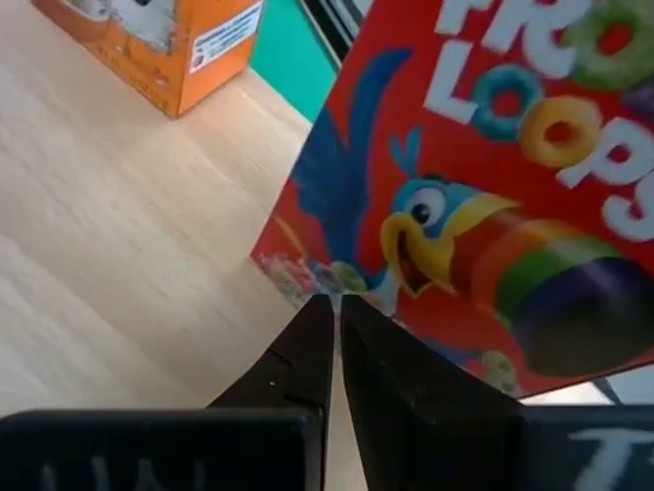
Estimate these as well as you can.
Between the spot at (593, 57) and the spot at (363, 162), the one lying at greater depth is the spot at (363, 162).
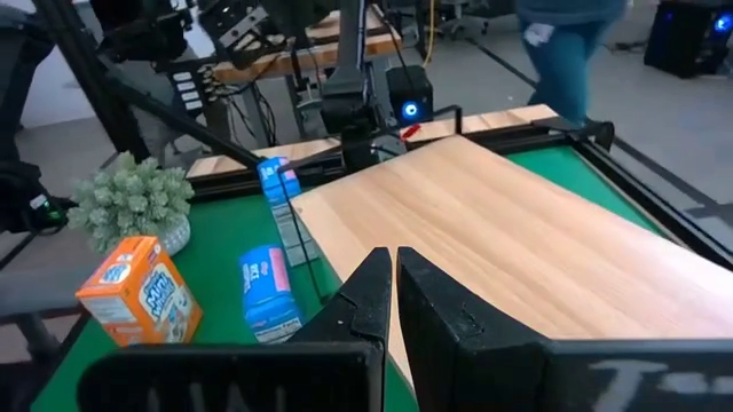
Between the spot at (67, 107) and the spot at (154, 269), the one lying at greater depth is the spot at (67, 107).
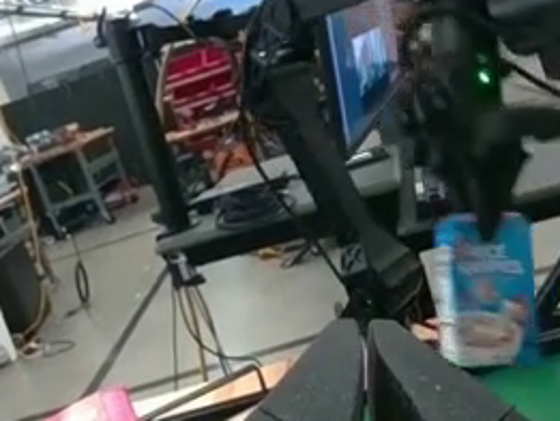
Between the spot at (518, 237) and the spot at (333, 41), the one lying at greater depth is the spot at (333, 41).
